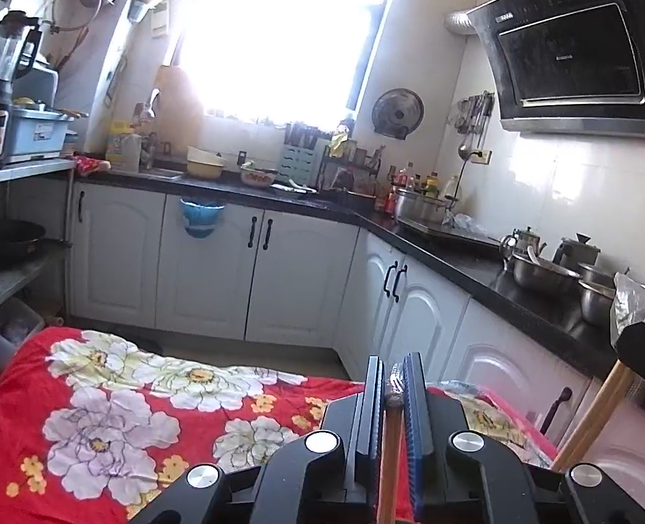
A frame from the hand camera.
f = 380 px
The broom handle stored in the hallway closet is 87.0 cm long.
distance camera the red floral cloth @ 99,442
In cm, please. A rough figure will do. Write numbers in words. -> Thirty-three centimetres
The red floral cloth @ 99,442 and the spot at 256,245: distance? In cm, please. A rough figure will do. Write numbers in words. -> One hundred twenty-three centimetres
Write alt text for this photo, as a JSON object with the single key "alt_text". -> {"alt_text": "A kitchen with white cabinets, a dark countertop and a bright window, seen past a black gripper above a red floral cloth"}
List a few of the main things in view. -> Cabinets, countertop, window, range hood, floral cloth, metal bowls, gripper
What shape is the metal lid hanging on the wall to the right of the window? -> Round
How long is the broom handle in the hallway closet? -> The broom handle in the hallway closet is 87.0 cm long.
